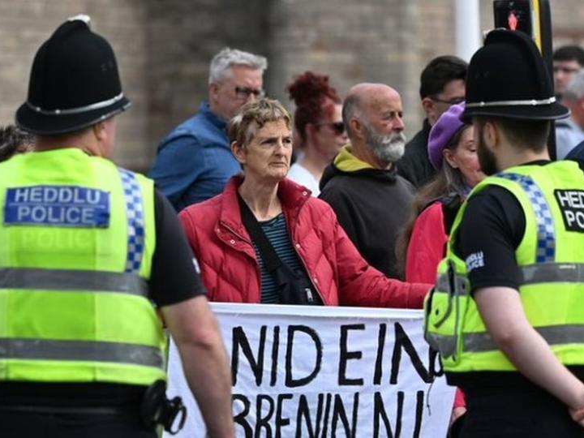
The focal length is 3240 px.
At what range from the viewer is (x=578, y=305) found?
9658 mm

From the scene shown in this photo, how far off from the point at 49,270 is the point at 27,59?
79.1 feet

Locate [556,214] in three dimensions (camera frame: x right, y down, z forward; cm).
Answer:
(79, -1, 963)

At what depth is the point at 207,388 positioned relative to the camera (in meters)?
9.09

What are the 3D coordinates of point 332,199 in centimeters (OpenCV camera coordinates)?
(19, -9, 1523)

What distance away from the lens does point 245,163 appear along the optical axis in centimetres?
1330

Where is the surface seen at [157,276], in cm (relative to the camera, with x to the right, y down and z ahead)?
(-38, 16, 905)

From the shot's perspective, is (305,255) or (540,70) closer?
(540,70)

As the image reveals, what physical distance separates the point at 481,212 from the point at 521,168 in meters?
0.32

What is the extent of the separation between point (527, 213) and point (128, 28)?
25.3m

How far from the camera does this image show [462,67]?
17.5 meters

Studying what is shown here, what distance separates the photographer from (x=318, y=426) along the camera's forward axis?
13232 mm

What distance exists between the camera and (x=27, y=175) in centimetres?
905

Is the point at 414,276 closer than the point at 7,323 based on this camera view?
No

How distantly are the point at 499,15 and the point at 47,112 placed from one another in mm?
5816

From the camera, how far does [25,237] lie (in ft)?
29.1

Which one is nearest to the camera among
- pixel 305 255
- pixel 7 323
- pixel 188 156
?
pixel 7 323

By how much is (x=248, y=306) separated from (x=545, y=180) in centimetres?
325

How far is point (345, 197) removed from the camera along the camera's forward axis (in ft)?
49.8

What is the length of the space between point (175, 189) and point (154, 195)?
8467 millimetres

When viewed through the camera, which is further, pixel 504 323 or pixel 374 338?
pixel 374 338

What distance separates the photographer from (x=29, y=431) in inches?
347

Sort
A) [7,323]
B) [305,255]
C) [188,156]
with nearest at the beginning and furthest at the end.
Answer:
1. [7,323]
2. [305,255]
3. [188,156]
